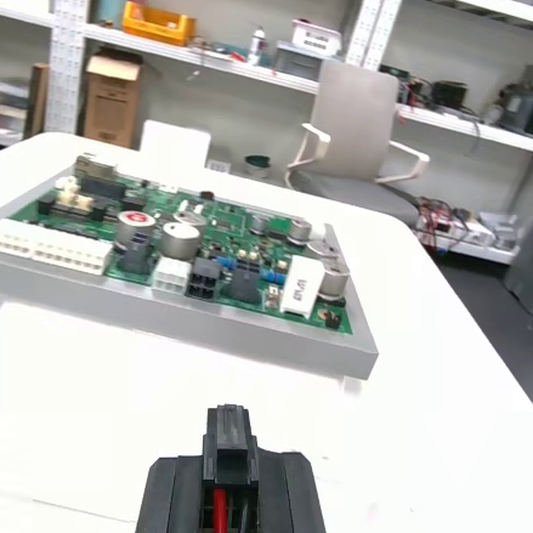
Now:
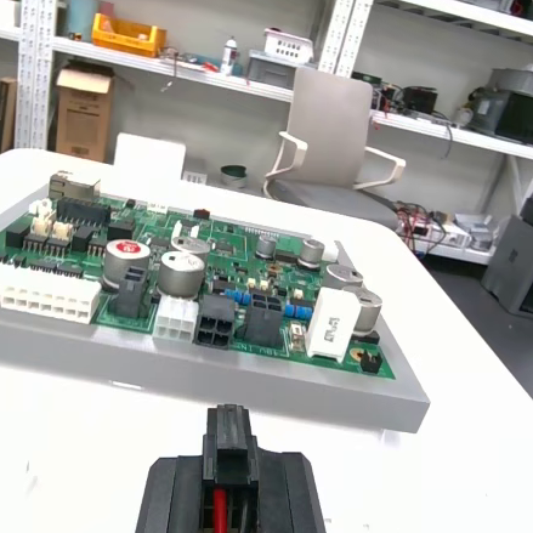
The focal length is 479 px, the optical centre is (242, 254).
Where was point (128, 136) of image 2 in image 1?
[154, 123]
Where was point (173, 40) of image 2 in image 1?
[202, 29]
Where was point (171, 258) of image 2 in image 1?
[172, 227]
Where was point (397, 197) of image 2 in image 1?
[421, 192]
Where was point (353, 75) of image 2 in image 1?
[381, 68]
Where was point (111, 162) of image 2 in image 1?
[137, 148]
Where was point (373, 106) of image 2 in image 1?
[399, 100]
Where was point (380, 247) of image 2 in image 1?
[390, 238]
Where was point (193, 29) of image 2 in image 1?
[222, 19]
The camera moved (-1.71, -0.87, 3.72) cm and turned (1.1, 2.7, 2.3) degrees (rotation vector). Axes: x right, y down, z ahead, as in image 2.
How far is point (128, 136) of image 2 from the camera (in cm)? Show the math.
Same point in image 1: (154, 123)
Lens distortion: small
Corrected for the turn = (154, 123) rotated by (-1.1, -2.7, -2.3) degrees = (126, 136)
Disparity in x = 126 - 128 = -2 px, too small to triangulate
Estimated depth ≈ 249.2 cm
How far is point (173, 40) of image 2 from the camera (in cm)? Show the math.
Same point in image 1: (202, 29)
Lens distortion: small
Corrected for the turn = (202, 29) rotated by (-1.1, -2.7, -2.3) degrees = (171, 41)
Disparity in x = 171 - 173 = -2 px, too small to triangulate
Estimated depth ≈ 274.7 cm
